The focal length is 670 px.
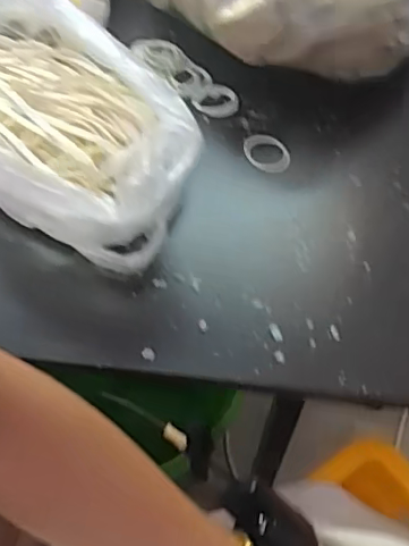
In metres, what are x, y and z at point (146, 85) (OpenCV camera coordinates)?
(-0.048, -0.155, 0.558)

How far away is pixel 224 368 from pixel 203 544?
0.138 meters

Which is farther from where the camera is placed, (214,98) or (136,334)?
(214,98)

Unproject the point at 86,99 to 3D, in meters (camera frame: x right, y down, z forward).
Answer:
(-0.106, -0.155, 0.597)

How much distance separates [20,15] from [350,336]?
428mm

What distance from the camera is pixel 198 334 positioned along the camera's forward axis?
514 millimetres

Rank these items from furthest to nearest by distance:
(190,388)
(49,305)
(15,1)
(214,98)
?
(214,98), (15,1), (49,305), (190,388)

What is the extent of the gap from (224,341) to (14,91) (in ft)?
0.981

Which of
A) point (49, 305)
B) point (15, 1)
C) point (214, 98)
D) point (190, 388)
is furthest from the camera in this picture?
point (214, 98)

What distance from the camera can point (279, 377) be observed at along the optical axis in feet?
1.623

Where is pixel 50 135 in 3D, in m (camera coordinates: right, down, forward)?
(-0.133, -0.118, 0.573)

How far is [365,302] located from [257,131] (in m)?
0.231

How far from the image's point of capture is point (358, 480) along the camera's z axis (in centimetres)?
59.4

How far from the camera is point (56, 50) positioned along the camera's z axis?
64.1cm

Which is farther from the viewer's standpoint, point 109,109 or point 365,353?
point 109,109

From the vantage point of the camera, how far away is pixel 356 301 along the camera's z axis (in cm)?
55.1

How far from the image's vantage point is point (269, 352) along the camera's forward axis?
509 mm

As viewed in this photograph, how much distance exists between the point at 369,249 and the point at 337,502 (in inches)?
8.48

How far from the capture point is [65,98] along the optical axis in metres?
0.600

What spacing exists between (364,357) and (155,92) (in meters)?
0.270

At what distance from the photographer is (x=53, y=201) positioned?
1.638 ft

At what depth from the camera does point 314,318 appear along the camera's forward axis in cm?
53.6

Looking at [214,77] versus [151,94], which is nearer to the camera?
[151,94]
